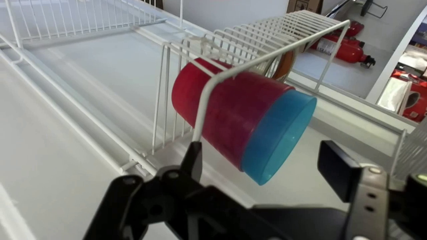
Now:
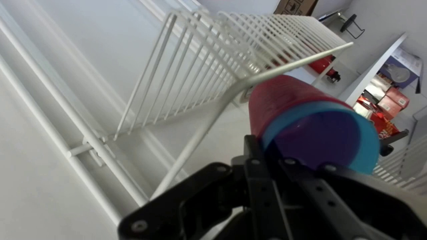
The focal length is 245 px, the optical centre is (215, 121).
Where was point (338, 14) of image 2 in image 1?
[352, 0]
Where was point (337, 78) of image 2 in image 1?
[372, 62]
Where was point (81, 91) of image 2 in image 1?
[122, 124]
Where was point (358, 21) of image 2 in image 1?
[377, 1]
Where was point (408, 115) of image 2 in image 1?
out of view
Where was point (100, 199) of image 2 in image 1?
hidden
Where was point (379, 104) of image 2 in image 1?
[424, 74]
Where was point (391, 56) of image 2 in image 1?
[422, 23]
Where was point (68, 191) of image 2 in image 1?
hidden
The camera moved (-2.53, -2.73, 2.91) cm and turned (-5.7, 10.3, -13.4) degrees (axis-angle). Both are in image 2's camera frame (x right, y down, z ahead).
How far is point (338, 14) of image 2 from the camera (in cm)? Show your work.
Same point in image 1: (352, 0)
Lens distortion: small
With the camera's turn undone = (352, 0) rotated by (5.7, -10.3, 13.4) degrees = (329, 10)
Parallax in x = 329 - 338 = -9 px, too small to triangulate
Estimated depth ~ 113.4 cm
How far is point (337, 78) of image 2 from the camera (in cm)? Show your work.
Same point in image 1: (372, 62)
Lens distortion: small
With the camera's turn undone = (372, 62) rotated by (5.7, -10.3, 13.4) degrees = (330, 73)
Parallax in x = 330 - 337 = -7 px, too small to triangulate
Estimated depth ~ 122.5 cm
